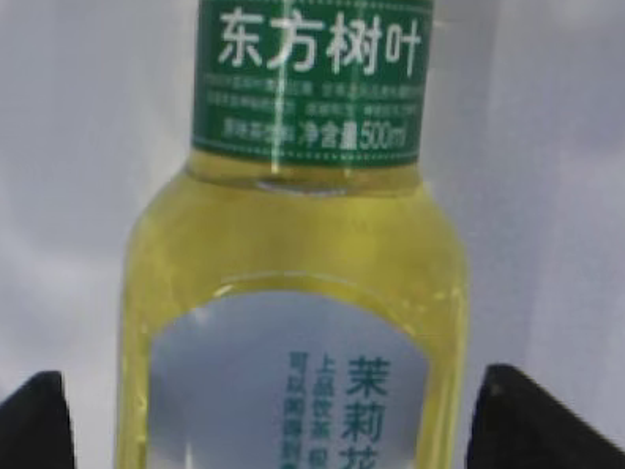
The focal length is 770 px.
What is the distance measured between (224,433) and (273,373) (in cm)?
1.2

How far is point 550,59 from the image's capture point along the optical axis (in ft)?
0.559

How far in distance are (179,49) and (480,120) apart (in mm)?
68

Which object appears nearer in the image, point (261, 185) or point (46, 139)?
point (261, 185)

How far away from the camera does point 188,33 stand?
165 mm

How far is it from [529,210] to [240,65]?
0.085 metres

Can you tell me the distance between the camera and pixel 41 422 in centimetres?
10.1

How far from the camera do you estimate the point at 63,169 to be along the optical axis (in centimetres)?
17.0

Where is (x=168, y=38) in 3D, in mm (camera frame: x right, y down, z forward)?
(-31, -42, 165)

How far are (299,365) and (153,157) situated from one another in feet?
0.239

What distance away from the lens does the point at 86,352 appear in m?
0.181

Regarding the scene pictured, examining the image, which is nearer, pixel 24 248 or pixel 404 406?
pixel 404 406

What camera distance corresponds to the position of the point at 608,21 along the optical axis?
6.65 inches

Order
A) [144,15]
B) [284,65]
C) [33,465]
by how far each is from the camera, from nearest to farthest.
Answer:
[33,465] → [284,65] → [144,15]

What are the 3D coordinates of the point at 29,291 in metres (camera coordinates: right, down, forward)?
(-0.065, 0.013, 0.177)

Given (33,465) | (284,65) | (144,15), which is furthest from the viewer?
(144,15)

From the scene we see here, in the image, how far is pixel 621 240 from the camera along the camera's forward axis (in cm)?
18.0

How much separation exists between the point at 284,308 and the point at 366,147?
2.9 cm

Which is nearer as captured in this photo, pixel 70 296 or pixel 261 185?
pixel 261 185

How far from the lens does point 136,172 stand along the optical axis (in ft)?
0.562

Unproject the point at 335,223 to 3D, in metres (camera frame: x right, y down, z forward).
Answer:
(0.004, -0.002, 0.120)

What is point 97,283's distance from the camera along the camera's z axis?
0.177 metres

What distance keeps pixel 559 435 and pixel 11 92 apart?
0.131 m
